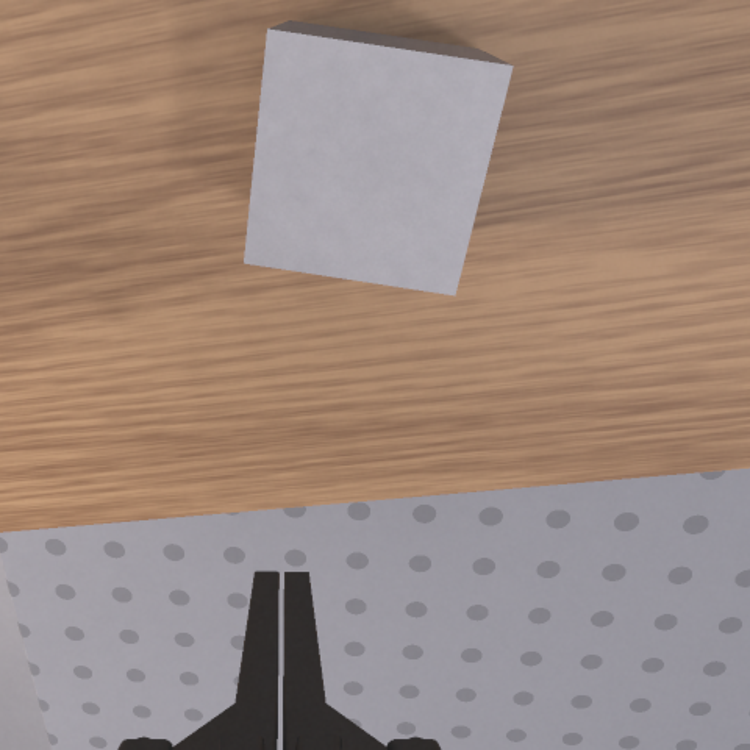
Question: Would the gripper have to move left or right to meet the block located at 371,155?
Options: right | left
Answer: right

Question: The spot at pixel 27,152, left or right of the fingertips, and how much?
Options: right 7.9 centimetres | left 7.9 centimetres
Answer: left 7.9 centimetres

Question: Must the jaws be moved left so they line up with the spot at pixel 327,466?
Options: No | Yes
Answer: No

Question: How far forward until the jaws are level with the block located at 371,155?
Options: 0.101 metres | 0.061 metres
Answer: 0.061 metres

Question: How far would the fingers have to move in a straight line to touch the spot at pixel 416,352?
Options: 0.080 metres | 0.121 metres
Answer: 0.121 metres

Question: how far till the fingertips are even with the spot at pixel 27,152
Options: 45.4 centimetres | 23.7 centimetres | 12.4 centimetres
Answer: 12.4 centimetres

